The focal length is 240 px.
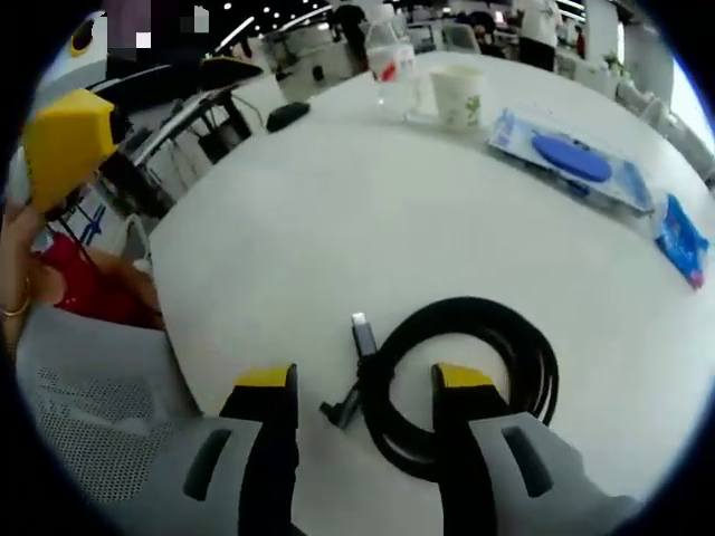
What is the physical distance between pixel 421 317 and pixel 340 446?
90 mm

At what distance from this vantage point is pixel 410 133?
0.842ft

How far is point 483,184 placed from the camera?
0.605ft

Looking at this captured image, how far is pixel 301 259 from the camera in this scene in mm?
185

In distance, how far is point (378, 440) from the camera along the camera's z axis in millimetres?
96

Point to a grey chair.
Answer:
(89, 381)

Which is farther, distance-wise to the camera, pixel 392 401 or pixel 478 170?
pixel 478 170

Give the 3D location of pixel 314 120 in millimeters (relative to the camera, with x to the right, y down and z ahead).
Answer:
(-84, -254, 358)

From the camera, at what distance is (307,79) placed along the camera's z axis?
3659 mm

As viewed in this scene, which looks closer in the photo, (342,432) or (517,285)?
(342,432)

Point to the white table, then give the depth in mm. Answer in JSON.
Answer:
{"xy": [335, 223], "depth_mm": 197}

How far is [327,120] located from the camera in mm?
342

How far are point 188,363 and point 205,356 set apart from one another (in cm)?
2.5

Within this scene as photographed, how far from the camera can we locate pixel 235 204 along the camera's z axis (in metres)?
0.262

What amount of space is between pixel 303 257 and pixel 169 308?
0.177 meters

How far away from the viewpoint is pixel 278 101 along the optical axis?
148.9 centimetres

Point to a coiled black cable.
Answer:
[536, 352]

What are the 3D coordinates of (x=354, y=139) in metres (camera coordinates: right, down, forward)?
(-0.010, -0.161, 0.277)

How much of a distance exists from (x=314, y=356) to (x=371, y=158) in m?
0.207
